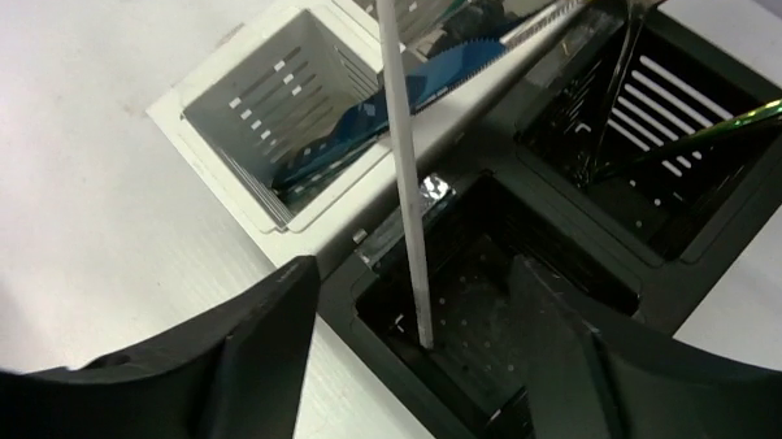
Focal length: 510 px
[request] In a frame centered on the black caddy at column 455, row 433 with image x pointing right, is the x coordinate of the white caddy at column 247, row 134 positive or negative?
[A] negative [B] positive
[reply] [A]
[request] If the white caddy at column 247, row 134 rolls and bumps the black caddy at column 455, row 433, does the black caddy at column 455, row 433 get pushed right or left as the camera sees it?
[A] right [B] left
[reply] [A]
[request] Suppose the robot spins its wrist half a turn around the camera's viewing axis. Would the blue knife at column 370, row 114 then appear right or left of the iridescent handle at column 767, row 108?
[A] right [B] left
[reply] [A]
[request] If the gripper sweeps from the far left of the camera view to the far right, does it pass the iridescent handle at column 767, row 108 after or before passing its current position?
[A] after [B] before
[reply] [A]
